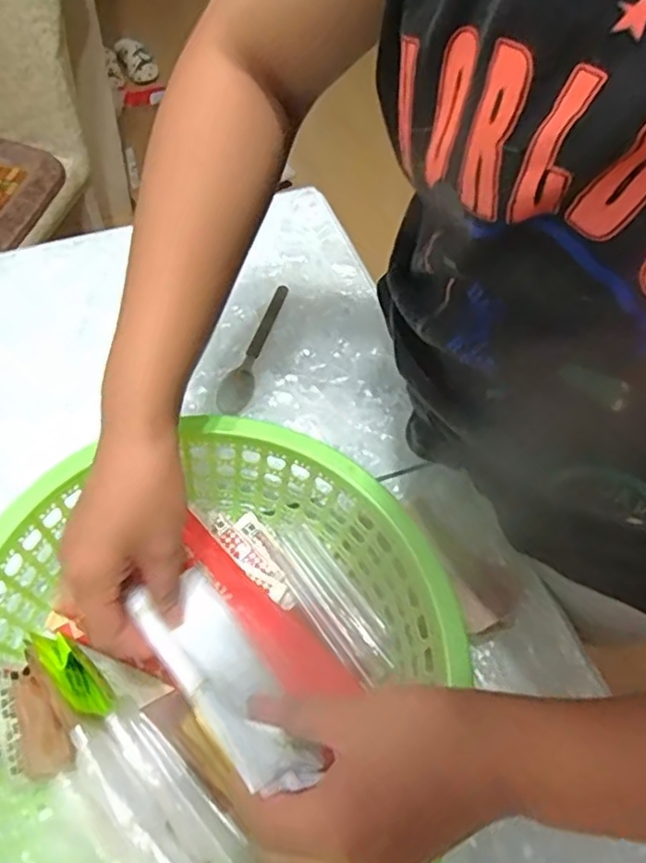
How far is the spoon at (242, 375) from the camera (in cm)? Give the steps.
Opposite edges: (283, 285), (225, 415)
Actual span across the line of sight ≈ 14.4 cm
Span in the image = √((283 − 225)² + (415 − 285)²) = 142 px
Focal length ≈ 650 px
Depth = focal length × actual span ÷ span in the image = 650 × 14.4 ÷ 142 = 65.9 cm
